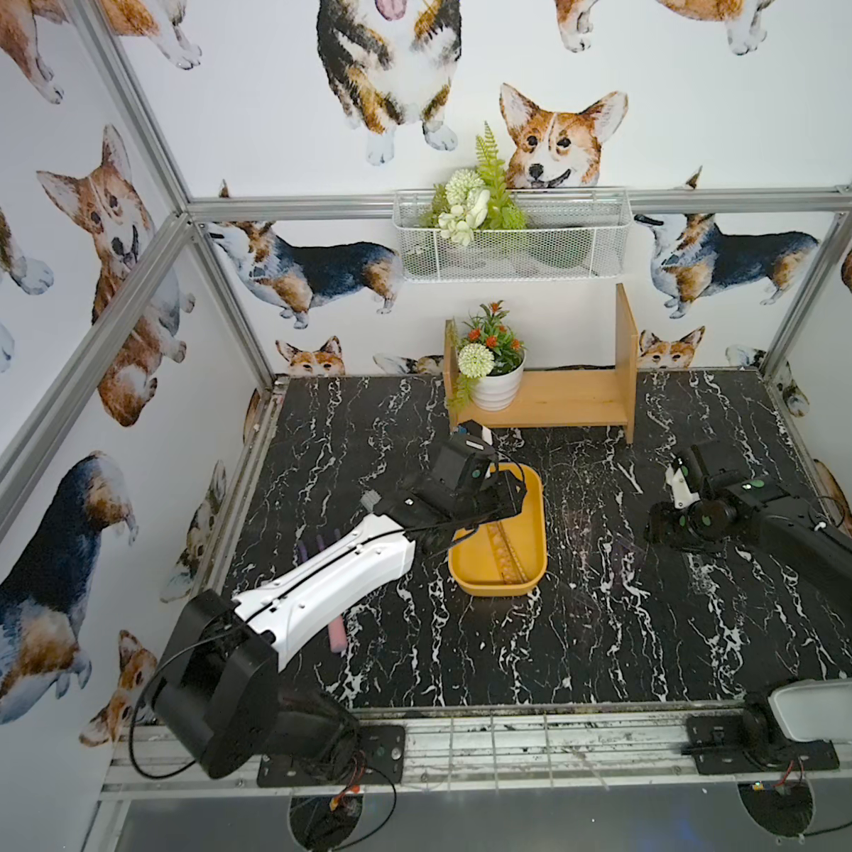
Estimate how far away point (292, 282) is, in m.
1.077
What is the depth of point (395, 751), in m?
0.754
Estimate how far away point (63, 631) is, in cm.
67.3
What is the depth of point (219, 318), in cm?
108.3
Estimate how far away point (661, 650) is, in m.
0.847
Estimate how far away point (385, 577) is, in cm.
55.8
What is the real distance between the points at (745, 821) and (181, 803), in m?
0.772
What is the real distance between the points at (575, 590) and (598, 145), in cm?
75.8
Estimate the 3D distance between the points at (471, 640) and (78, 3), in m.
1.054
